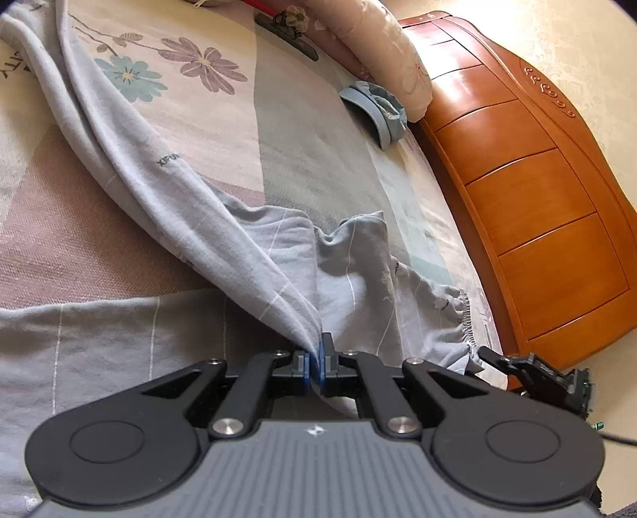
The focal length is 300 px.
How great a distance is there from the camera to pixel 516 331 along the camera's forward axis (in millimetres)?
658

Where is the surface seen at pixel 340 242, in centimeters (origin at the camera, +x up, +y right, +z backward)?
(1.9, 1.8, -21.0)

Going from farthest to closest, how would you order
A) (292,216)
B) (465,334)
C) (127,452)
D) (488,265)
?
(488,265), (465,334), (292,216), (127,452)

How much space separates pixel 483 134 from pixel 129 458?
43.98 inches

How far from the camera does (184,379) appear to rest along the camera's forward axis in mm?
82

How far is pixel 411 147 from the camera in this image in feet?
2.632

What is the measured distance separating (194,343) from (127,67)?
228 millimetres

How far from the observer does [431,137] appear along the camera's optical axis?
92.8 cm

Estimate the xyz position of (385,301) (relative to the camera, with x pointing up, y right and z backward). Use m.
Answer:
(-0.023, 0.049, -0.206)

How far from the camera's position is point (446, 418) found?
6.1 centimetres

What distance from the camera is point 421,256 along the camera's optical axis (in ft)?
1.452

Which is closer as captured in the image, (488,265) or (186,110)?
(186,110)

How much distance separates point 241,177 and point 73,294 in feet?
0.497

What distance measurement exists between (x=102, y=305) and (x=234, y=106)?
0.749ft

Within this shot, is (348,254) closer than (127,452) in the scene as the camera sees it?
No

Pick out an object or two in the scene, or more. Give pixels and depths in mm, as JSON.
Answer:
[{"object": "grey garment", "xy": [223, 231], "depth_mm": 129}, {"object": "headboard", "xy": [537, 191], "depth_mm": 695}]

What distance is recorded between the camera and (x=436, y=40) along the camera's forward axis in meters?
1.035

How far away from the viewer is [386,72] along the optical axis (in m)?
0.705
